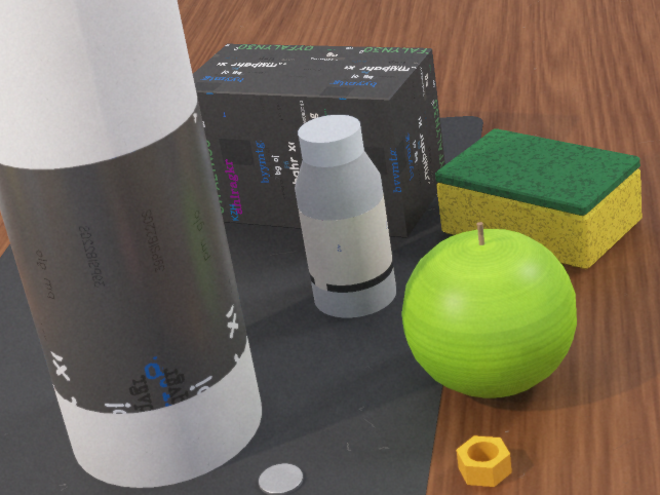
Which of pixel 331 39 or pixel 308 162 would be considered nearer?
pixel 308 162

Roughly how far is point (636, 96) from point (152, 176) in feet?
1.40

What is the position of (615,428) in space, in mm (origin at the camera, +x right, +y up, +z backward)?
(120, -76, -563)

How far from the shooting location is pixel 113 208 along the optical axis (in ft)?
1.66

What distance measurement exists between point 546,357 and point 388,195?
180 mm

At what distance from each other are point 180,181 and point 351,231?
0.14 metres

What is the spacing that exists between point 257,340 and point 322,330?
33 millimetres

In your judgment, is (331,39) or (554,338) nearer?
(554,338)

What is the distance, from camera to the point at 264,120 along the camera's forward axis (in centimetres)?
72.1

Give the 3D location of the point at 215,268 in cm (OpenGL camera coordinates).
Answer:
(-4.7, -0.9, -54.7)

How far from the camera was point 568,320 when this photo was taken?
0.56m

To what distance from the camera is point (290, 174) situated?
73.2 centimetres

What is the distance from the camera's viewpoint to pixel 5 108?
0.49m

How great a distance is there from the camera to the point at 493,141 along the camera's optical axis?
72.6 centimetres

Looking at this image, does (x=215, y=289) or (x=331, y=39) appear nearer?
(x=215, y=289)

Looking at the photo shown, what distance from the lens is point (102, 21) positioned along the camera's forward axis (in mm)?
472

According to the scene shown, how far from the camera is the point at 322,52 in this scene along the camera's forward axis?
75.0 centimetres
